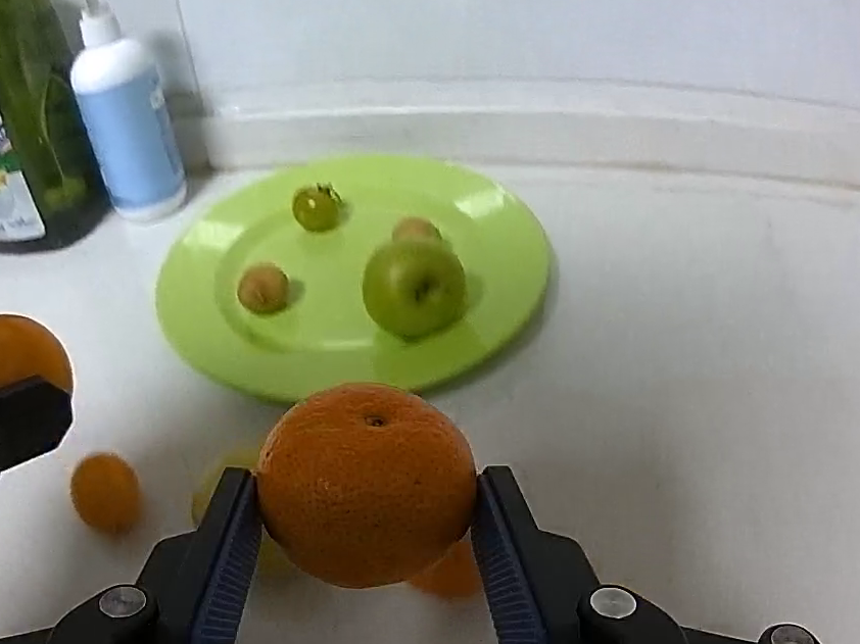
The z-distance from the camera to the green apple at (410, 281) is 289 mm.
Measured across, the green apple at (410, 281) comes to 49 mm.
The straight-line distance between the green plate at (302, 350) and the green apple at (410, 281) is 68 mm.
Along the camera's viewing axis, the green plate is 318 mm out.
